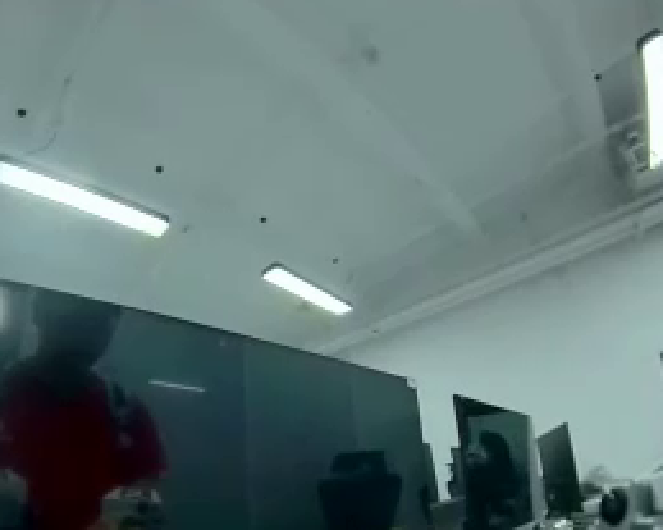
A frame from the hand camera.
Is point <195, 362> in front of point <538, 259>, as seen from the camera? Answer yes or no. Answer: Yes
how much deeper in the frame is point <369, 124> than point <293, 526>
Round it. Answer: 273 cm
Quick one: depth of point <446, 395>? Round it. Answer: 419 cm
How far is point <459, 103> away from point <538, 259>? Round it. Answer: 180 cm
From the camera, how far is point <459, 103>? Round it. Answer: 307 cm
